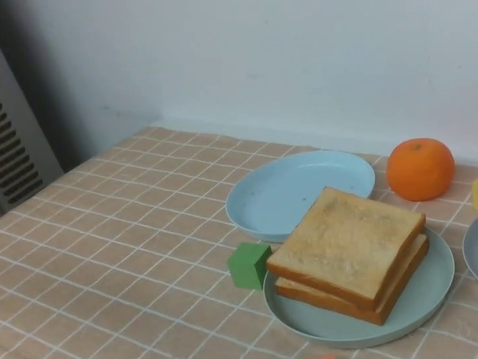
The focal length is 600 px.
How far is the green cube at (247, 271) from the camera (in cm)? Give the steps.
Actual span ≈ 4.8 cm
Endpoints: (246, 288), (250, 242)
Span in pixels = sqrt((250 - 246)^2 + (288 - 242)^2) = 46 px
Depth = focal length * actual span / span in pixels = 600 * 4.8 / 46 = 62.6 cm
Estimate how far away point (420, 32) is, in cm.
69.7
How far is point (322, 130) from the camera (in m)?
0.868
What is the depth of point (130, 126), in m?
1.125
